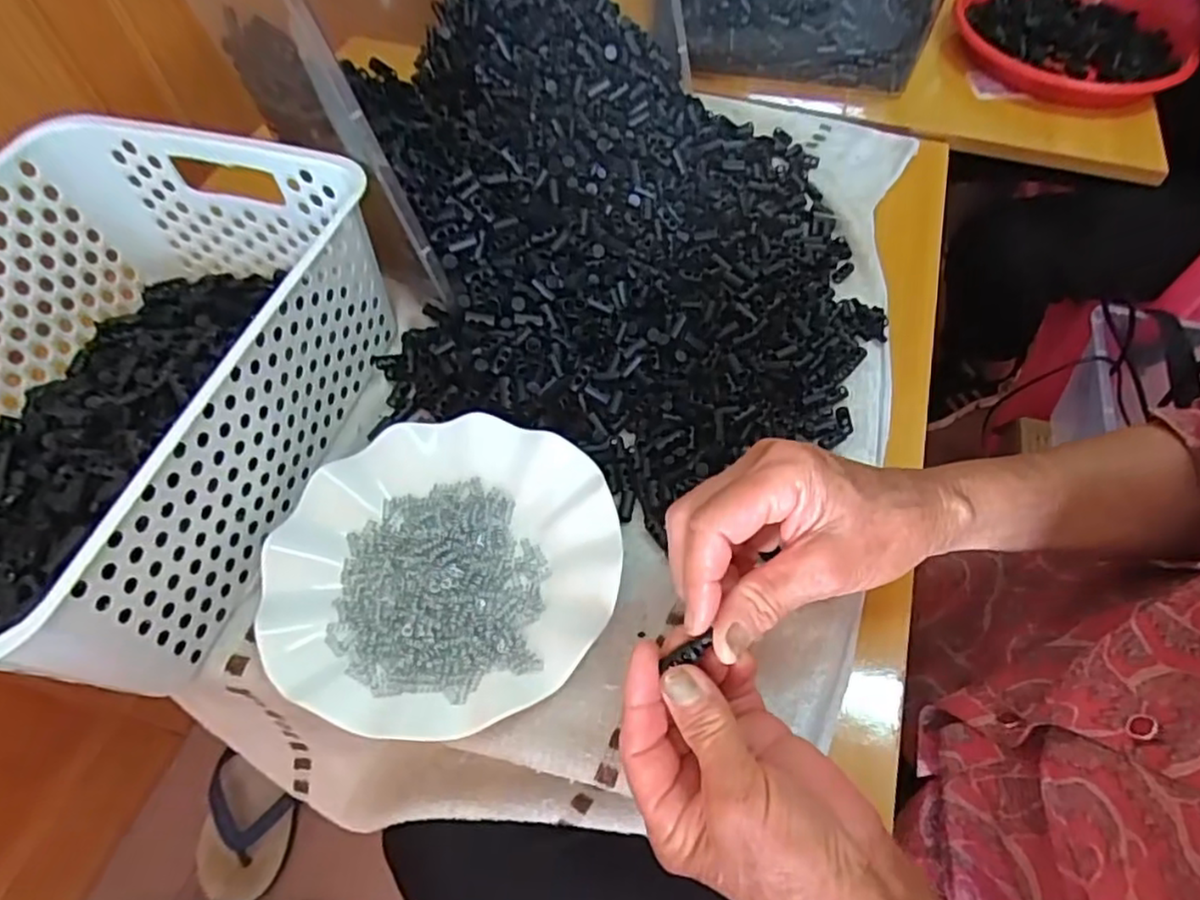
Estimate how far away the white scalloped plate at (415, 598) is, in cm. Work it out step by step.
Opposite edges: (260, 577), (621, 577)
Real size ≈ 19.8 cm
Size in the image = 621 − 260 = 361 px
Focal length ≈ 680 px
Depth = focal length × real size ÷ size in the image = 680 × 19.8 ÷ 361 = 37.3 cm
